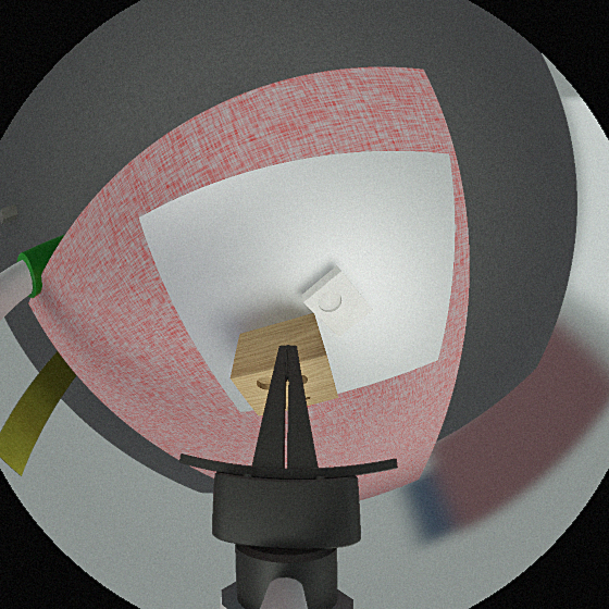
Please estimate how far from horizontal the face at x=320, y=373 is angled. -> Approx. 0°.
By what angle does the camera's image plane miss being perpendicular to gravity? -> Approx. 29°.
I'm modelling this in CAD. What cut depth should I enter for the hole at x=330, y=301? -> Approx. 0.5 cm.
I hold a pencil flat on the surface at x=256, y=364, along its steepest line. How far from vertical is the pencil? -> Approx. 0°.
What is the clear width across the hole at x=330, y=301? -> Approx. 2.6 cm.
